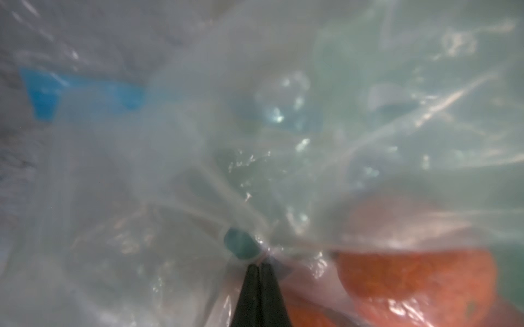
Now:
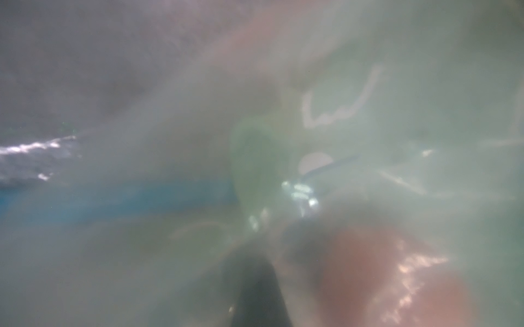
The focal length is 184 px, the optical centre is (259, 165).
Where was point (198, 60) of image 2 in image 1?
out of view
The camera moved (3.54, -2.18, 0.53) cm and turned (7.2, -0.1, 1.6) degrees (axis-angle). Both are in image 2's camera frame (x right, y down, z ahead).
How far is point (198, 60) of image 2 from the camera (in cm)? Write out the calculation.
In image 1: out of view, so can't triangulate
Estimated depth ≈ 7.3 cm
